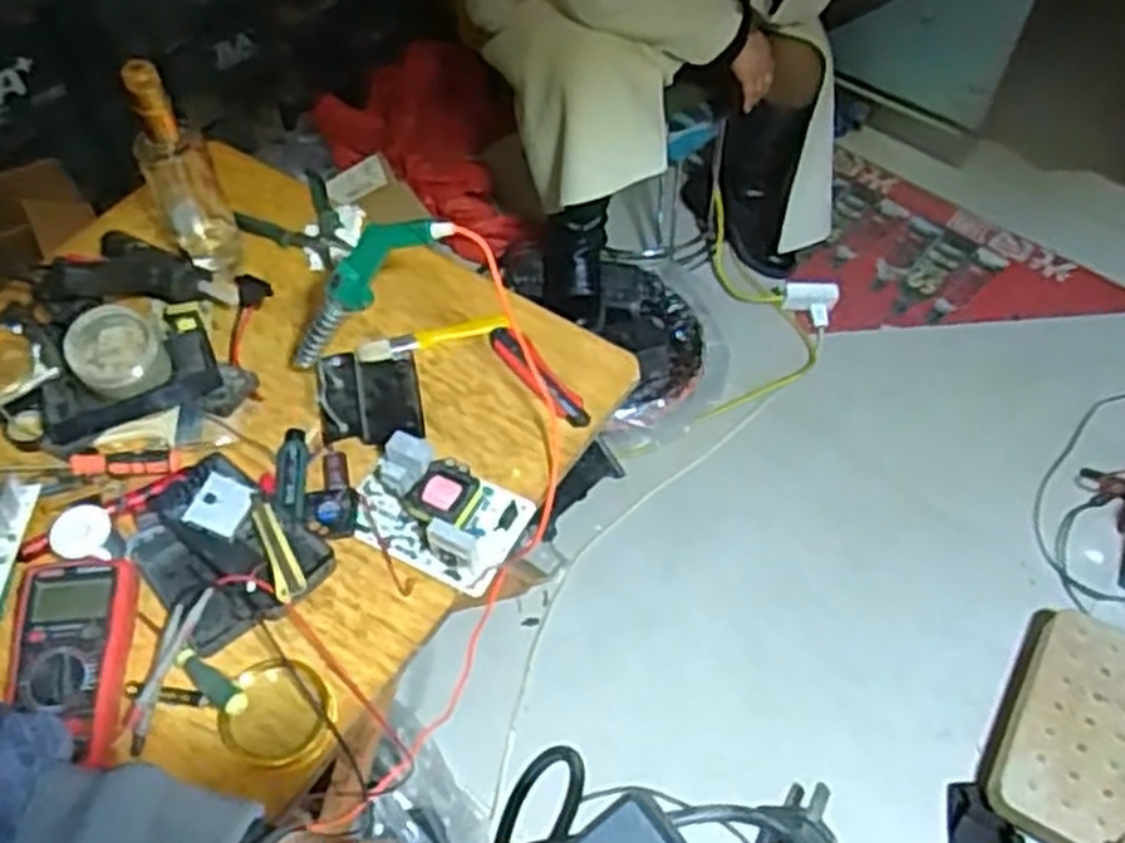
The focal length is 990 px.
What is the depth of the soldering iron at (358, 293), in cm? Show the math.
Opposite edges: (292, 367), (447, 221)
Actual size across the line of sight ≈ 20.8 cm
Size in pixels = sqrt((447 - 292)^2 + (367 - 221)^2) = 213 px
Distance = focal length * actual size / size in pixels = 990 * 20.8 / 213 = 96.7 cm
